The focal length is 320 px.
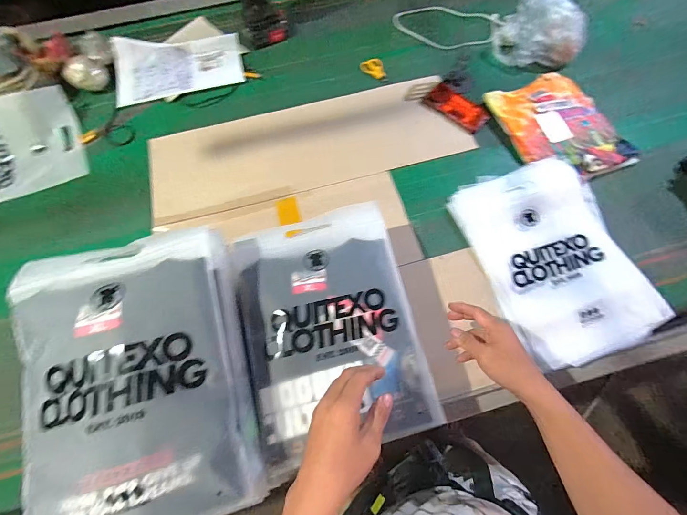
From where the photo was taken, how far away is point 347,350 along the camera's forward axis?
451mm

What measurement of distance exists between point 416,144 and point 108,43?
934mm

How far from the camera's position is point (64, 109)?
0.85 m

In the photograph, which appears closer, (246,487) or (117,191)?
(246,487)

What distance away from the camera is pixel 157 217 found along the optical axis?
0.73 meters

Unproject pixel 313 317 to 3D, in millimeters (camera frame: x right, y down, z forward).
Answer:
(-43, 87, 461)

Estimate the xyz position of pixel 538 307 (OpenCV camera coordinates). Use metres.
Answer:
(0.366, 0.093, 0.602)

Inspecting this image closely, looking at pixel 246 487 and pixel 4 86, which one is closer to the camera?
pixel 246 487

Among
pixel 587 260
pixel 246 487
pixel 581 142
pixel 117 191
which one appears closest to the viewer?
pixel 246 487

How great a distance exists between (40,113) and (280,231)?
79.2 cm

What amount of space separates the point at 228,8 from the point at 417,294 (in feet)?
3.61

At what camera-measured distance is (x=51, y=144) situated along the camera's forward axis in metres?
0.82

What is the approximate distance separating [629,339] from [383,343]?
0.48 meters

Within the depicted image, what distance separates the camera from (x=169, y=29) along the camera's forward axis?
1.01 metres

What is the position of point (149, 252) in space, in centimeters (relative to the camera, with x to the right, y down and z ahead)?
(-25.5, -0.7, 42.2)

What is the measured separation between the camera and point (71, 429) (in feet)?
1.15

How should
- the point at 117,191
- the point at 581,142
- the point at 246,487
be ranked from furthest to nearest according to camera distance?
1. the point at 117,191
2. the point at 581,142
3. the point at 246,487

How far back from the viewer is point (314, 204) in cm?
71.4

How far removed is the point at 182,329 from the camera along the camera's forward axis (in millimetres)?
391

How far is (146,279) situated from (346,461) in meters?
0.31

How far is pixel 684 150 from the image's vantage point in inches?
28.47

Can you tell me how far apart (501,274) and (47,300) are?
717 millimetres

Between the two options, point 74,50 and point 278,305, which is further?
point 74,50
